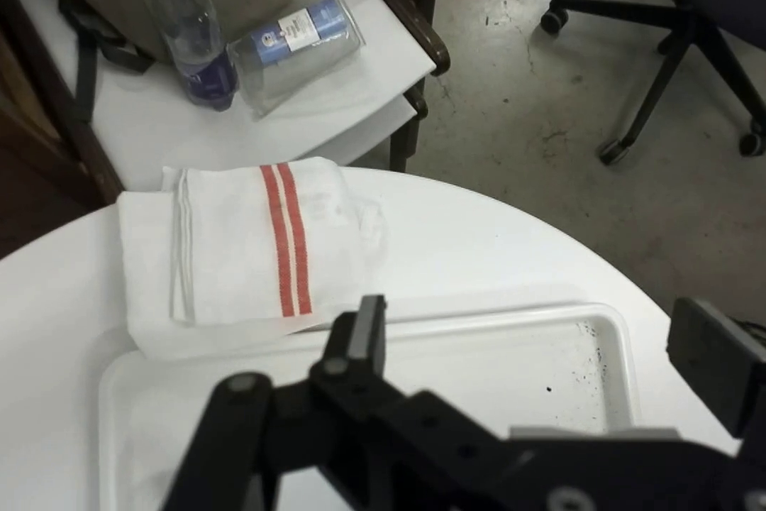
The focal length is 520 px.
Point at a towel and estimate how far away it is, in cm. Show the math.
Pixel: (254, 245)
Endpoints: (125, 267), (384, 246)
Size in the image = sqrt((384 - 125)^2 + (267 - 246)^2) = 260 px
Physical size: about 21.1 cm
Depth = focal length * physical size / size in the image = 520 * 21.1 / 260 = 42.2 cm
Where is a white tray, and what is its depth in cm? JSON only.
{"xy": [529, 366], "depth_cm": 48.8}
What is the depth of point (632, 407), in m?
0.472
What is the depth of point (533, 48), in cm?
152.3
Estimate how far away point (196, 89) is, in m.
0.658
